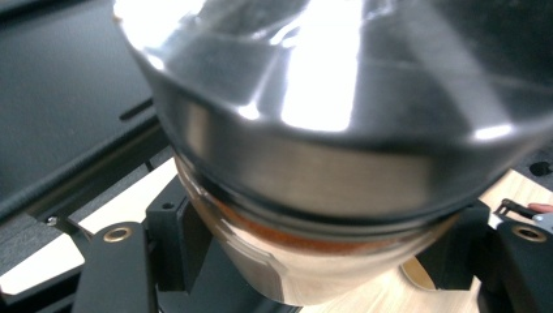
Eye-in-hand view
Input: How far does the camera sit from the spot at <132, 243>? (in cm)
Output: Estimated at 6.4 cm.
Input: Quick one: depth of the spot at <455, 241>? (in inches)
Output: I'd say 2.8 in.
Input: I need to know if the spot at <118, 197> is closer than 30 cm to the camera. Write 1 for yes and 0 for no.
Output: 0
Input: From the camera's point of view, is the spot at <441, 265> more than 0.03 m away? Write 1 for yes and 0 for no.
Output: 1
